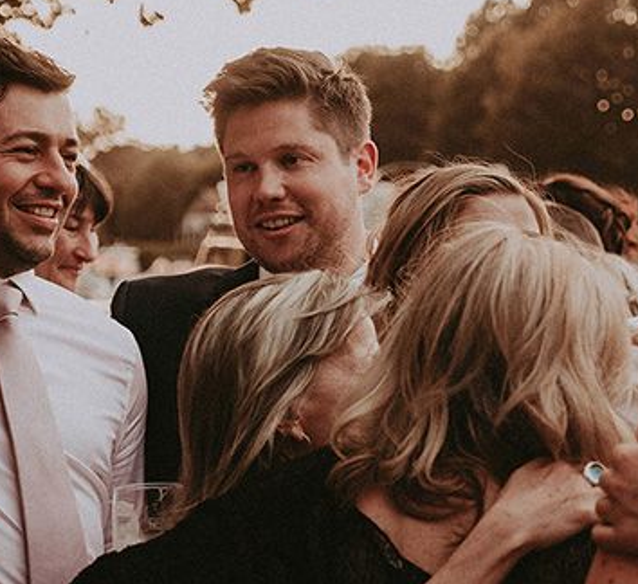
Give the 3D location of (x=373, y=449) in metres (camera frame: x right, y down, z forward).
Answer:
(0.09, 0.26, 2.15)

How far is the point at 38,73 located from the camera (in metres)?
3.63

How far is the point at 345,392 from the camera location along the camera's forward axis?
252 cm

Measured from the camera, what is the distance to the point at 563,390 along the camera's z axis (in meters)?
2.14

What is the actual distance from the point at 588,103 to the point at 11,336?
4264 centimetres

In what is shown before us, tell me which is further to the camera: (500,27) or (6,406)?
(500,27)

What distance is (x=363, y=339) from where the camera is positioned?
2601 millimetres

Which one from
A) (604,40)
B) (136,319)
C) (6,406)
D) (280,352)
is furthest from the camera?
(604,40)

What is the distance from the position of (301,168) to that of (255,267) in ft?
1.24

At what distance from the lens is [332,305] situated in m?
2.55

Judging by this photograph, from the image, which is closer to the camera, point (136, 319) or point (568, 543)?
point (568, 543)

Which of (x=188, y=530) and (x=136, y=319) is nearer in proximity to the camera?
(x=188, y=530)

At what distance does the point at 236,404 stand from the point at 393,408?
0.39 metres

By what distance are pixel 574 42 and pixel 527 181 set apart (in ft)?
138

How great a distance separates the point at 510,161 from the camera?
4160cm

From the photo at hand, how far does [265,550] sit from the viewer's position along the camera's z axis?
220cm

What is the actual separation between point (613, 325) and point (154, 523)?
3.42 ft

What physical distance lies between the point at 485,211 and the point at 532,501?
1375 mm

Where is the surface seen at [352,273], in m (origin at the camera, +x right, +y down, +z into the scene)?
(0.11, -0.06, 4.24)

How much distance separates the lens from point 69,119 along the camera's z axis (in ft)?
12.3

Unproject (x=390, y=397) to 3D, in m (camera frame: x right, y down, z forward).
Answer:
(0.12, 0.18, 2.21)

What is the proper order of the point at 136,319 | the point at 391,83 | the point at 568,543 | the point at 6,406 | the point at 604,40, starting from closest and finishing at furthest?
the point at 568,543
the point at 6,406
the point at 136,319
the point at 604,40
the point at 391,83

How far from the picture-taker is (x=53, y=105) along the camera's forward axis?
3692 millimetres
